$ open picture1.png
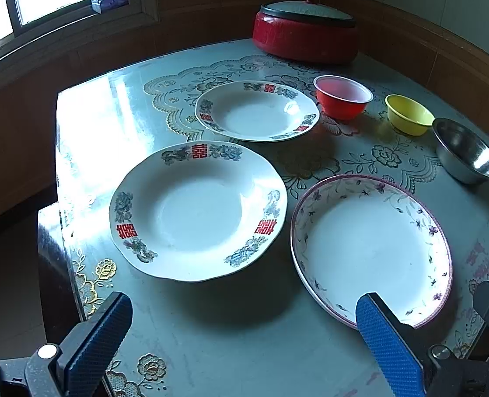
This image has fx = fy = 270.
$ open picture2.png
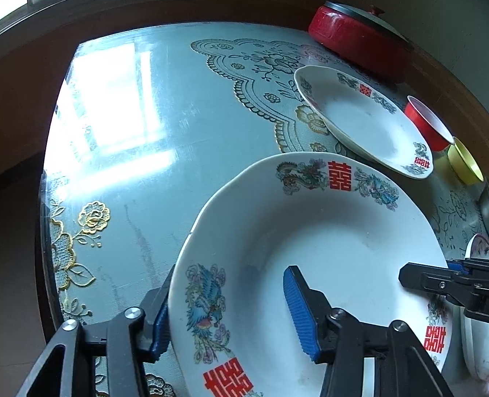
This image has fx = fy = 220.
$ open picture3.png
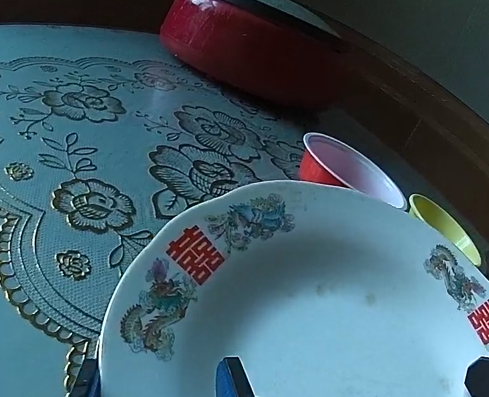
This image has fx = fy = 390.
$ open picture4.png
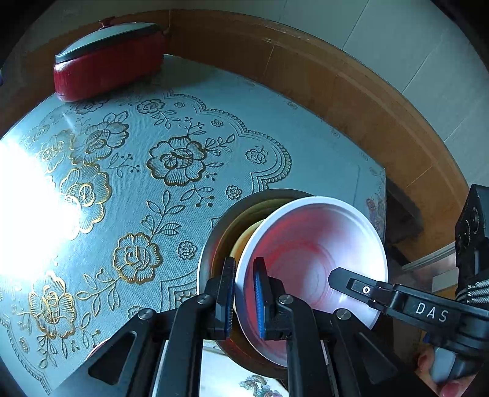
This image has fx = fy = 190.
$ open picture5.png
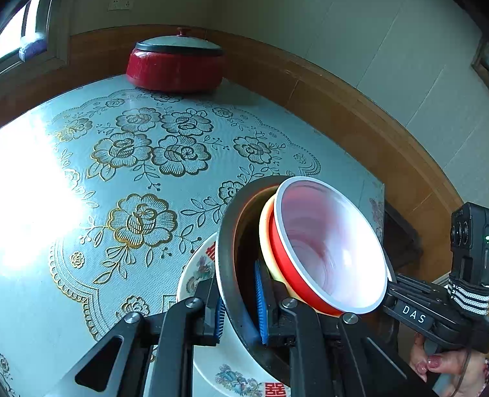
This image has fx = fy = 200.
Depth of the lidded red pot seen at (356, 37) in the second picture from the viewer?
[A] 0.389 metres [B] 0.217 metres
[A] 0.389 metres
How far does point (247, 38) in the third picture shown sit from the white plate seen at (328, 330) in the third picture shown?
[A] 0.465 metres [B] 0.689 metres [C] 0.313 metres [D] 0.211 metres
[A] 0.465 metres
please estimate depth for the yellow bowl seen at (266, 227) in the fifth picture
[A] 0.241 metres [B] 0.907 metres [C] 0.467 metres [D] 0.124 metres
[D] 0.124 metres
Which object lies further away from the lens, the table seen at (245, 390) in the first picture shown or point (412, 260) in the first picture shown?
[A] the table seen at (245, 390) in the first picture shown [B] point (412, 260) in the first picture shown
[B] point (412, 260) in the first picture shown
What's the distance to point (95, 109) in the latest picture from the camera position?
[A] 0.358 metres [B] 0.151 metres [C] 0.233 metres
[A] 0.358 metres
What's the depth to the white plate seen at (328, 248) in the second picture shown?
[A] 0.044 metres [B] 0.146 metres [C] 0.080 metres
[B] 0.146 metres
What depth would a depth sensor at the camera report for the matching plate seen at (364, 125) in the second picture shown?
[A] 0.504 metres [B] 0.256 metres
[B] 0.256 metres
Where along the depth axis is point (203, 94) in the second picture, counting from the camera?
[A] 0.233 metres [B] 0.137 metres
[A] 0.233 metres
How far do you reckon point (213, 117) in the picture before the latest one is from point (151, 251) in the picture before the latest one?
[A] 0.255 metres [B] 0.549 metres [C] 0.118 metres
[A] 0.255 metres
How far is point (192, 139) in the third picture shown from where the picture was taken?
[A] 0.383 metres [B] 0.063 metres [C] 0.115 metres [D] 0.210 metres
[A] 0.383 metres
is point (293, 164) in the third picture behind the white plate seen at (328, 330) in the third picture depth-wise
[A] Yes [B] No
[A] Yes
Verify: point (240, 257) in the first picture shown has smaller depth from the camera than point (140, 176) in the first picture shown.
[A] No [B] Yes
[B] Yes
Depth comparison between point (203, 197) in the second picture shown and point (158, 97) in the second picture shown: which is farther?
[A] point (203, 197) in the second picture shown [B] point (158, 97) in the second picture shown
[B] point (158, 97) in the second picture shown
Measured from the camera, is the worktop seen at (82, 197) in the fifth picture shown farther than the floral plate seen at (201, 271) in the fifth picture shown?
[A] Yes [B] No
[A] Yes
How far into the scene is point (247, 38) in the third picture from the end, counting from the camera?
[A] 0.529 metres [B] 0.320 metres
[A] 0.529 metres
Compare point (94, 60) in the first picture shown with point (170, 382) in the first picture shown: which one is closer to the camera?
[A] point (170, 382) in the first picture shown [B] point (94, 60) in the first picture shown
[A] point (170, 382) in the first picture shown
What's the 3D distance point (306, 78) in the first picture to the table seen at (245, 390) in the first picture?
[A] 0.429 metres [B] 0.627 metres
[B] 0.627 metres
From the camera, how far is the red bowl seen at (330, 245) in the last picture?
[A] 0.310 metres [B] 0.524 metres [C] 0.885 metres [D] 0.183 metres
[D] 0.183 metres
